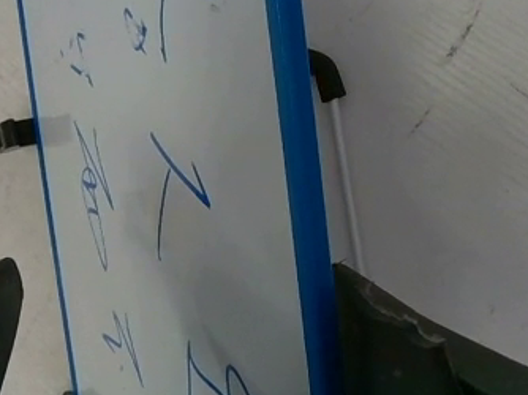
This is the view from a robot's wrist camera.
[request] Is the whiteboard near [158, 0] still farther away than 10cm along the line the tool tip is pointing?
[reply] no
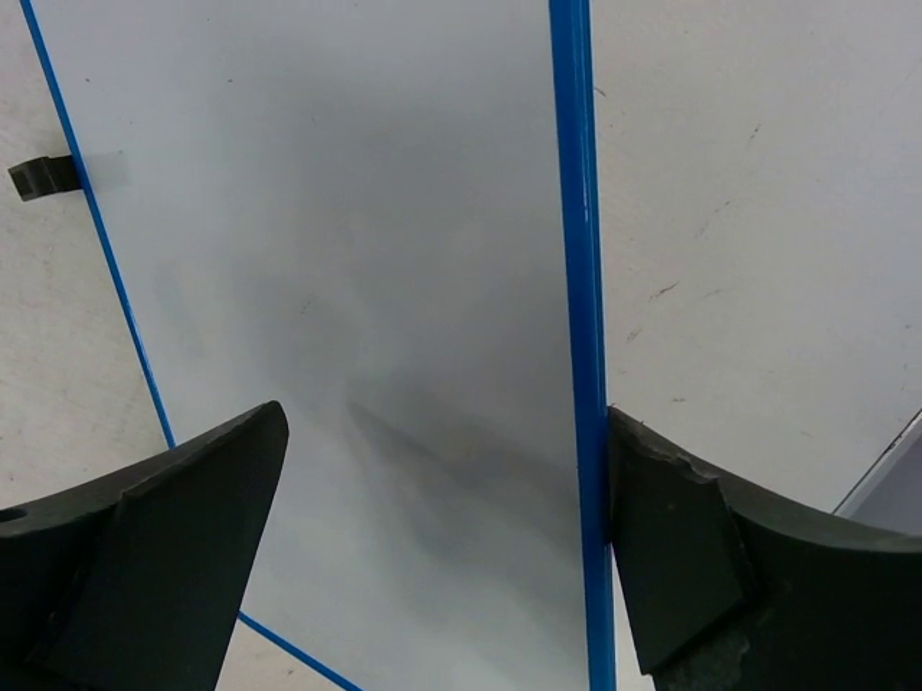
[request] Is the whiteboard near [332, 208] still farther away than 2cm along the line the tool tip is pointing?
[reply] yes
